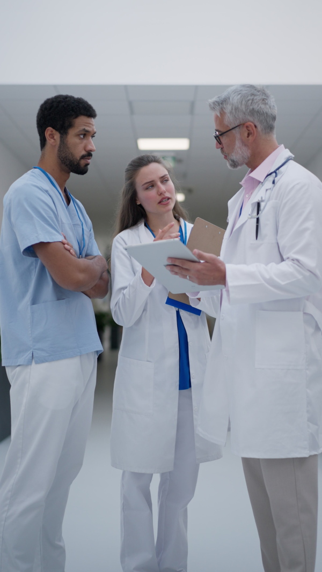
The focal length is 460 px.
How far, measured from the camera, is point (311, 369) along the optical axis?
1285 millimetres

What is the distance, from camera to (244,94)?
142 centimetres

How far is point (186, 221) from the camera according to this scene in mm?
2055

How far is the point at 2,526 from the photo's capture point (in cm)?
138

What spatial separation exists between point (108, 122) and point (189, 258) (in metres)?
3.89

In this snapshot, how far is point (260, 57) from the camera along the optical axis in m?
3.80

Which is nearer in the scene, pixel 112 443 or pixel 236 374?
pixel 236 374

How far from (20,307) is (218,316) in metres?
0.66

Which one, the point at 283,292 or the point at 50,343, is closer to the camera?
the point at 283,292

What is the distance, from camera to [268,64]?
381 centimetres

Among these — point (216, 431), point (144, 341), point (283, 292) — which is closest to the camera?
point (283, 292)

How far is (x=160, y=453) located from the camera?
165 centimetres

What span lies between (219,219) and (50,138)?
27.1 feet

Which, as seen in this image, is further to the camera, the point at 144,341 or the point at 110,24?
the point at 110,24

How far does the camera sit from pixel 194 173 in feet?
21.6

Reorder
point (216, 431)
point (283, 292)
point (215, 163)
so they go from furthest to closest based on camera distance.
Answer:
point (215, 163)
point (216, 431)
point (283, 292)

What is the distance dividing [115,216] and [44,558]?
1377 mm

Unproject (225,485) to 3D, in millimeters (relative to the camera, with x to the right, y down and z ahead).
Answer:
(407, 1259, 2879)

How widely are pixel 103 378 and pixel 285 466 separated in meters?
6.44

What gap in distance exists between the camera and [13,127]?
4789 millimetres

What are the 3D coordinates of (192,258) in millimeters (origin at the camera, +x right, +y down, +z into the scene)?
(85, -74, 1216)

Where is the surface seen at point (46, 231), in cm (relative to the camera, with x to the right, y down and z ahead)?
(-36, -17, 144)

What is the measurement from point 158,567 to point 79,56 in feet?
12.1
